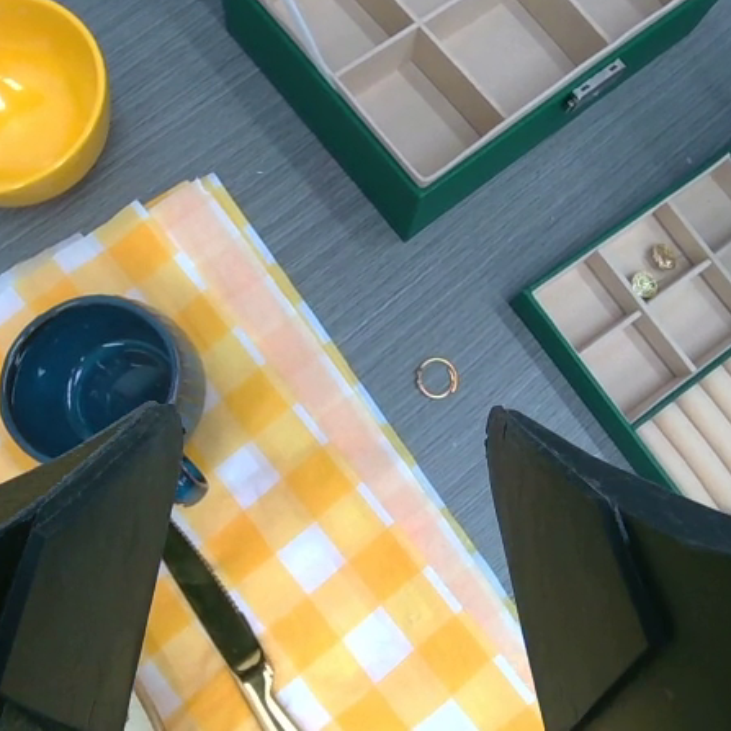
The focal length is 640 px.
Operator: To move the dark blue cup @ (100, 355) closer to the middle of the picture, which way would it have to go, left or right?
Robot: right
Operator: If the gripper ignored the item closer to the image's bottom edge, which of the knife @ (226, 625) or the dark blue cup @ (100, 355) would it pick?
Robot: the dark blue cup
Operator: Scanning the image column by column from left to right, which do you reach first, the dark blue cup @ (100, 355) or the knife @ (226, 625)?
Robot: the dark blue cup
Operator: Seen from the wrist camera, if a straight sideways move brings the gripper against the knife @ (226, 625), which side of the knife @ (226, 625), left or right, stays untouched?
Robot: left
